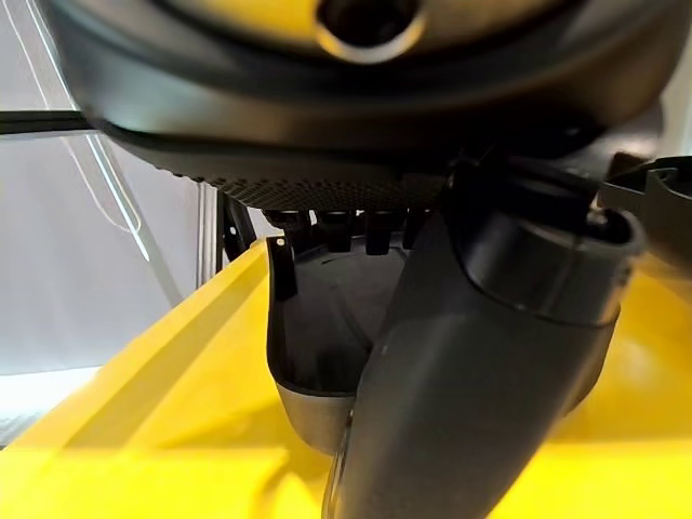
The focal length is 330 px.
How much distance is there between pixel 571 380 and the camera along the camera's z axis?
2.19 inches

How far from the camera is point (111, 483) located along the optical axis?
11.1 cm

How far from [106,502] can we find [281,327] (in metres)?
0.078

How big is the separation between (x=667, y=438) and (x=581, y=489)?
0.033m

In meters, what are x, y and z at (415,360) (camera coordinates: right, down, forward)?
(0.010, 0.016, 0.061)

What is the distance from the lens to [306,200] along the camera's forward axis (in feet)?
0.271

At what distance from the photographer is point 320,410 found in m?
0.098

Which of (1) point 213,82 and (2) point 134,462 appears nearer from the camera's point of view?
(1) point 213,82

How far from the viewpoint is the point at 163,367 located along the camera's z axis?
6.55 inches

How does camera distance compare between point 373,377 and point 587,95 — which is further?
point 373,377

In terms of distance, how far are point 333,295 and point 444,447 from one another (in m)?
0.102

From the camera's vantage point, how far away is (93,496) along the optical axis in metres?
0.107

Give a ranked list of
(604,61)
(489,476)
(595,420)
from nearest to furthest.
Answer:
(604,61) < (489,476) < (595,420)

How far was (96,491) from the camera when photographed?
4.29 inches

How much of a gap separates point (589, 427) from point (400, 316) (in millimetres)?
84

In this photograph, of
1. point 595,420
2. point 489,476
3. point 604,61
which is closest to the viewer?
point 604,61

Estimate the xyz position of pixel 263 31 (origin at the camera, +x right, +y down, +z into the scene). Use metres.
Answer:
(-0.013, -0.031, 0.042)

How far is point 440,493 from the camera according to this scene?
0.069 metres

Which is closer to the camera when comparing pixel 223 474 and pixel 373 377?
pixel 373 377

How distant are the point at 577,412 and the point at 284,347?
10.5cm

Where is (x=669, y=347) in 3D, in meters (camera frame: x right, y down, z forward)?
(0.118, 0.028, 0.124)

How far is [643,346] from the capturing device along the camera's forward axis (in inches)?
5.03

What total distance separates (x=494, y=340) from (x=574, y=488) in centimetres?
6.7
